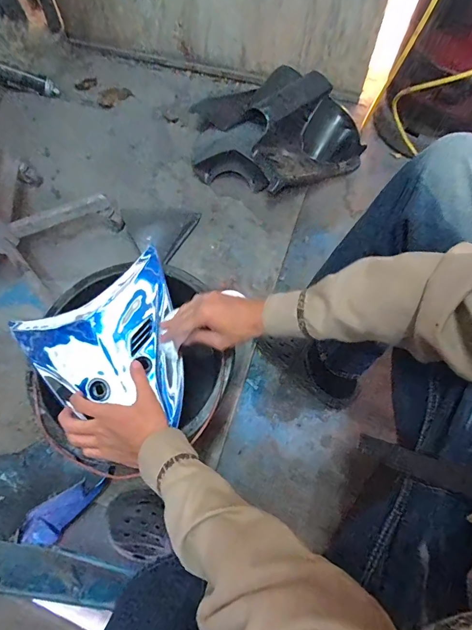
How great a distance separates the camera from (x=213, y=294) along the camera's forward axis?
52.3cm

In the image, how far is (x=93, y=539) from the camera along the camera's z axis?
28.16 inches

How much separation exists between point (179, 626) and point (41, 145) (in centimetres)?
123.7

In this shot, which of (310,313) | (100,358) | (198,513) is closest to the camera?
(198,513)

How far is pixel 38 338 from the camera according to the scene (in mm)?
586

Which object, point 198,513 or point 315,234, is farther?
point 315,234

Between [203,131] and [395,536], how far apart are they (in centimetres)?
102.5

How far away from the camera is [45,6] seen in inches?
48.30

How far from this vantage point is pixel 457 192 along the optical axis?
0.436 metres

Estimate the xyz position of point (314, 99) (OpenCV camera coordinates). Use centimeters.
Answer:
(20.4, -56.1, 96.7)

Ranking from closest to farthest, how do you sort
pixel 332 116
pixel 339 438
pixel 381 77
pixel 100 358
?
pixel 100 358
pixel 339 438
pixel 332 116
pixel 381 77

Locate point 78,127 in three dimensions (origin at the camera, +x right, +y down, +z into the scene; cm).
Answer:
(-48.2, -57.2, 113.1)

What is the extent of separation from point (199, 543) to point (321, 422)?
0.484m

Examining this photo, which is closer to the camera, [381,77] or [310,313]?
[310,313]

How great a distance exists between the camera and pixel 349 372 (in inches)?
28.16

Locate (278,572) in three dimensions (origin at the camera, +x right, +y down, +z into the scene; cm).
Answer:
(4.0, 24.1, 33.7)

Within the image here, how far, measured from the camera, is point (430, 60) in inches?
33.48

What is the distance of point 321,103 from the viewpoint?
3.195 ft

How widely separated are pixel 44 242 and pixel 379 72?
3.852 feet

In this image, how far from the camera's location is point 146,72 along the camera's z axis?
1238 mm

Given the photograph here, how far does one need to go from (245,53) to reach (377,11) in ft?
1.225

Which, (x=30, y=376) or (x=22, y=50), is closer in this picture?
(x=30, y=376)

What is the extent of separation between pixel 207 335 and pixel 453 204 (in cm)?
35.3
